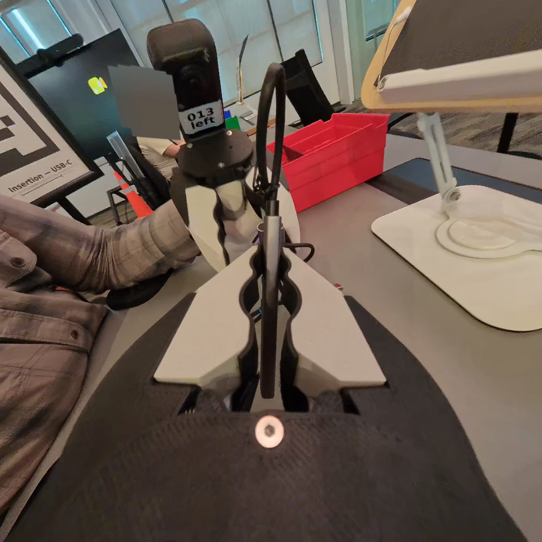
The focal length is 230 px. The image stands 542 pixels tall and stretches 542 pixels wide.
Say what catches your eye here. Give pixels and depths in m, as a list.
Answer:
- red bin [331,157]: 0.422 m
- hub [269,297]: 0.125 m

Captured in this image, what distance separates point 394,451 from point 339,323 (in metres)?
0.039

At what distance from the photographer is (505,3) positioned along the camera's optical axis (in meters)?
0.171

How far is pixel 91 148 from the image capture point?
312.2 cm

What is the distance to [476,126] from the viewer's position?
2059 millimetres

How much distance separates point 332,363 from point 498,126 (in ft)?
9.505

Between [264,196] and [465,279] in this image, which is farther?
[465,279]

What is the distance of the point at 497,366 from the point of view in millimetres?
185

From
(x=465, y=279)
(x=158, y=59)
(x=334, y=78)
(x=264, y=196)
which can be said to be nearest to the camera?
(x=264, y=196)

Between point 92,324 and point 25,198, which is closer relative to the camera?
point 92,324

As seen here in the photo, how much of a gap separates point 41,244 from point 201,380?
0.433 meters

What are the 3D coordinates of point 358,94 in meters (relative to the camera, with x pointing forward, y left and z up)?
(4.452, -1.674, 3.355)

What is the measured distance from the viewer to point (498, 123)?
1.967 m

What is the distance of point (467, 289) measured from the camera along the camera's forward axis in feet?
0.768

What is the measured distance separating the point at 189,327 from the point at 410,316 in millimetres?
235

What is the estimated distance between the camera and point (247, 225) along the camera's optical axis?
248 mm

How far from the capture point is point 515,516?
13.2 centimetres

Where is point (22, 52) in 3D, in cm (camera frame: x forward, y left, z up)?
(340.6, 364.4, 321.8)
